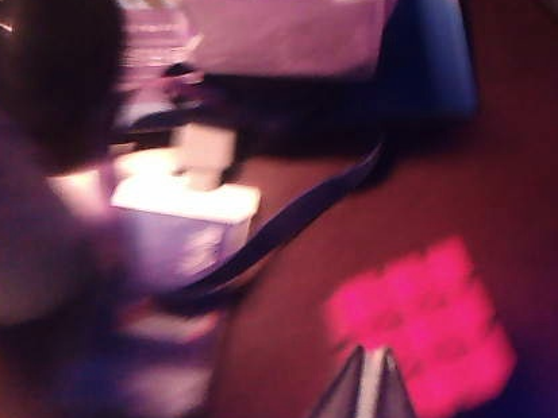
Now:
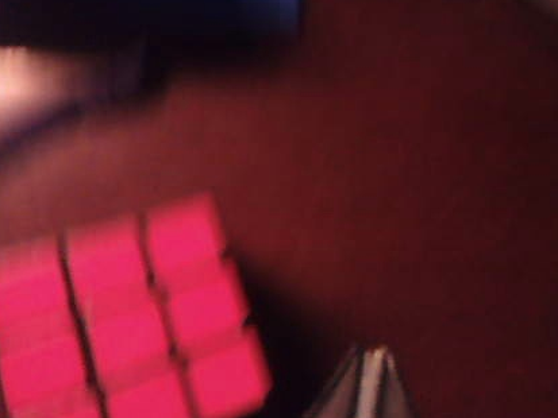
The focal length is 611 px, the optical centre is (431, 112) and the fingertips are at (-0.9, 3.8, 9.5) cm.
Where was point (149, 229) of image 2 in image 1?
[424, 256]
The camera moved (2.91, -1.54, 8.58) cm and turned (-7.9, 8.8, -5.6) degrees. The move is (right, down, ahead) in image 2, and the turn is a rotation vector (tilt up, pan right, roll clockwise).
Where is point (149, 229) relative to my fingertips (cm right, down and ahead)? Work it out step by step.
In image 1: (424, 256)
Lens distortion: small
Corrected for the turn = (424, 256) rotated by (7.9, -8.8, 5.6) degrees = (321, 165)
Shift in x = 321 - 149 = 172 px
Pixels from centre = 321 - 431 = -110 px
Depth = (focal length * move right - pixels from centre * move ahead) / shift = (611 * 2.91 - (-110) * 8.58) / 172 = (1778.01 - (-943.8)) / 172 = 2721.81 / 172 = 15.8 cm
Right of the camera = (x - centre x) * depth / focal length = (149 - 431) * 15.8 / 611 = -7.3 cm
Down from the camera = (y - centre y) * depth / focal length = (229 - 112) * 15.8 / 611 = 3.0 cm
From the fingertips = (right, down, depth) - fingertips = (-7.3, 3.0, 15.8) - (-0.9, 3.8, 9.5) = (-6.4, -0.8, 6.3) cm
Is that point where the fingertips would close? no
